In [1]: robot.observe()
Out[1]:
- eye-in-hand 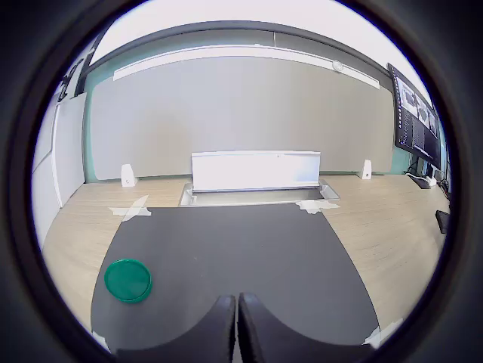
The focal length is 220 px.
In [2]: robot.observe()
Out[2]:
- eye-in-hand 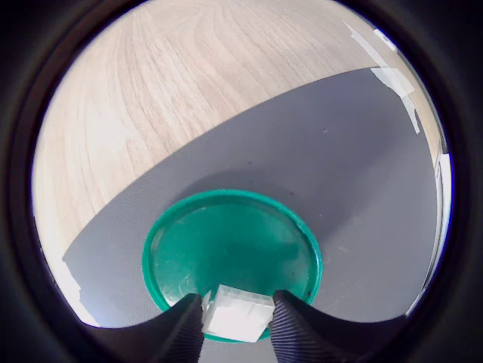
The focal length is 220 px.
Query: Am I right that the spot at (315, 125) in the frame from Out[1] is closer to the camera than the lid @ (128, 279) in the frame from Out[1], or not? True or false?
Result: false
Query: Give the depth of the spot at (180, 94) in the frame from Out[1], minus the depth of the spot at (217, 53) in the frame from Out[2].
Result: 33.0 centimetres
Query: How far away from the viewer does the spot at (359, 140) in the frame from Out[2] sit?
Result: about 9.4 centimetres
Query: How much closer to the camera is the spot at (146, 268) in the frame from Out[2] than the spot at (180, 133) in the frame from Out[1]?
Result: 37.9 centimetres
